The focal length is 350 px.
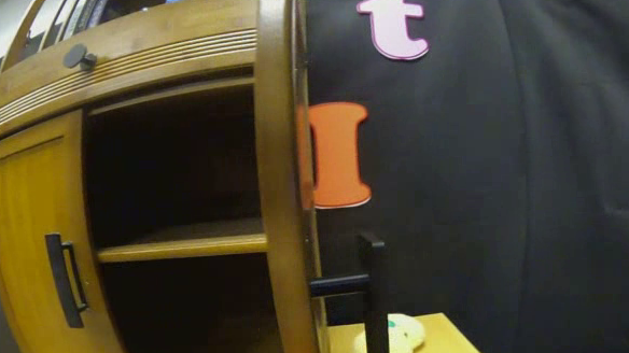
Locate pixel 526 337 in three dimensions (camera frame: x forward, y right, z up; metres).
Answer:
(0.869, 0.703, -0.587)

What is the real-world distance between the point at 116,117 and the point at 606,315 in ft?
3.966

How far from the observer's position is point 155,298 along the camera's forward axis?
2.626 feet

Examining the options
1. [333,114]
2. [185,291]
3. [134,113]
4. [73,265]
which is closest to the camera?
[73,265]

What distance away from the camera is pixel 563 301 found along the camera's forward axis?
75.3cm

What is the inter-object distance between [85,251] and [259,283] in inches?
19.57

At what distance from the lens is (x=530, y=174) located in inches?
37.36

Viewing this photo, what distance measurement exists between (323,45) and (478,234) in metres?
0.833

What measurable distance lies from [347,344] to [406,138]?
69.9cm

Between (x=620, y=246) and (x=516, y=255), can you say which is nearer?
(x=620, y=246)

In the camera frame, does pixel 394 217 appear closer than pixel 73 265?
No

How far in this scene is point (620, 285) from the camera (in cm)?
56.9

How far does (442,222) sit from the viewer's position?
100.7 cm

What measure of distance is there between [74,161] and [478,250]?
1.082 m

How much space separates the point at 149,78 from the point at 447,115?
87.1cm

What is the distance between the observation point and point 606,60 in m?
0.634

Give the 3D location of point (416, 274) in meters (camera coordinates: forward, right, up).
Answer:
(1.016, 0.322, -0.351)

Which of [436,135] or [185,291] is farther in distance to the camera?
[436,135]

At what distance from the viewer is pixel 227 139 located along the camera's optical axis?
31.87 inches

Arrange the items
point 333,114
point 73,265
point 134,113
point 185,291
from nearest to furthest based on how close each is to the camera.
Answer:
point 73,265
point 134,113
point 185,291
point 333,114

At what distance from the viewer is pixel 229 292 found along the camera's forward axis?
32.30 inches

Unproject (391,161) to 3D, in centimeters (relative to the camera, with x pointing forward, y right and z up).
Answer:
(102.2, 22.9, 5.3)

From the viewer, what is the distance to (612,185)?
64.1 centimetres
